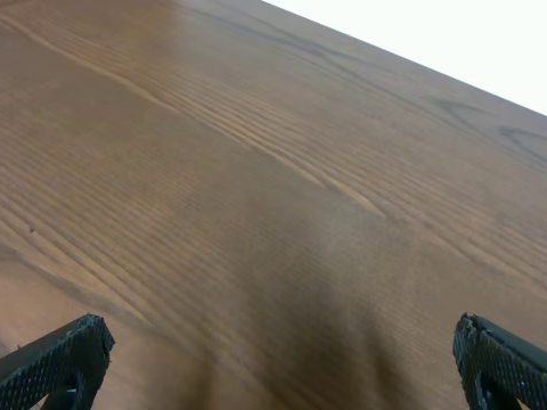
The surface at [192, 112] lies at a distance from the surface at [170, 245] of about 166 millimeters.
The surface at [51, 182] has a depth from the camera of 285 millimeters.
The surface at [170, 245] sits 264 millimeters from the camera.
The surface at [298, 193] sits 323 millimeters from the camera.
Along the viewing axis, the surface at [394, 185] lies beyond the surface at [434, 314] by 91 millimeters.
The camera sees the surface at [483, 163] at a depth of 405 millimeters.
